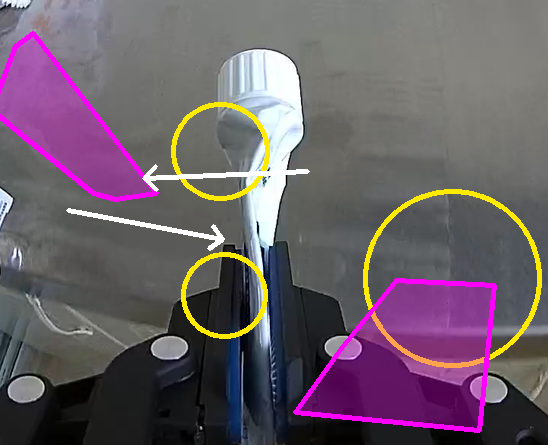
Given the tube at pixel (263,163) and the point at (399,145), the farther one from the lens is the point at (399,145).
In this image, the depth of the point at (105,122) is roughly 28.5 cm.
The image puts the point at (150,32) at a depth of 32.8 cm.
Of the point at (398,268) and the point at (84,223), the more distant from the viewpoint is the point at (84,223).
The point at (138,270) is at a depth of 22.9 cm.
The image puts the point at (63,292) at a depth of 23.0 cm.
